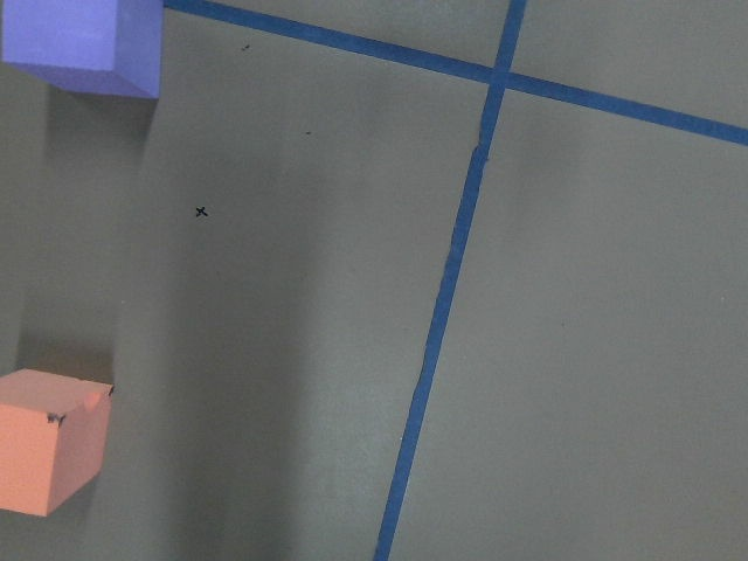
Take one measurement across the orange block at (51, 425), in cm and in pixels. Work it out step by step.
Real span ~ 8.6 cm
Opposite edges: (42, 514), (57, 376)
Span in the image = sqrt((57 - 42)**2 + (514 - 376)**2) = 139 px
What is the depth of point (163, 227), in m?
0.348
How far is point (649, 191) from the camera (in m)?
0.348
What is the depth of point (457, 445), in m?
0.361
